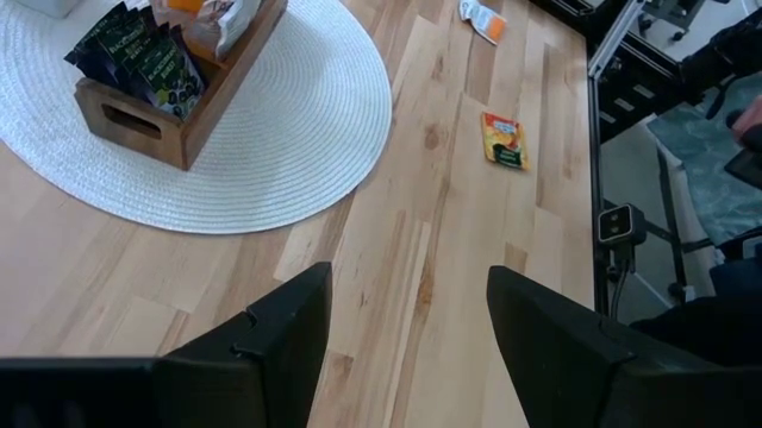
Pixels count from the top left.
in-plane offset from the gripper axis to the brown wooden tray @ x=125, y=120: Left 204 mm and up 26 mm
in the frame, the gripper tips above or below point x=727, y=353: Above
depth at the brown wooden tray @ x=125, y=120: 285 mm
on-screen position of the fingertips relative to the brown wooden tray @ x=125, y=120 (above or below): Below
